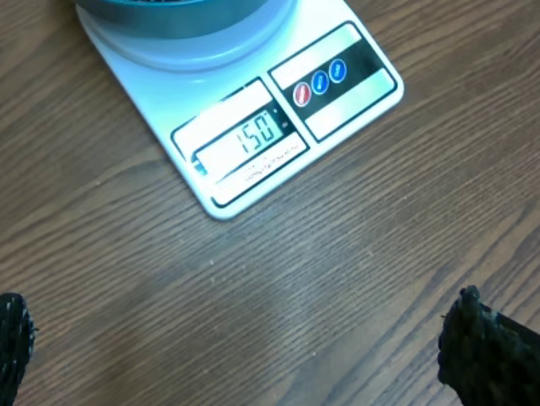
How far must you still advance to be level with the bowl seen at [191, 18]? Measure in inches. A rough figure will do. Don't use digits.
Answer: Six inches
How far must you still advance to be level with the white scale seen at [253, 94]? Measure in inches. A rough figure will do. Don't use digits.
Answer: Eight inches
Horizontal alignment with the bowl seen at [191, 18] requires moving which way, left or right?
Answer: Left
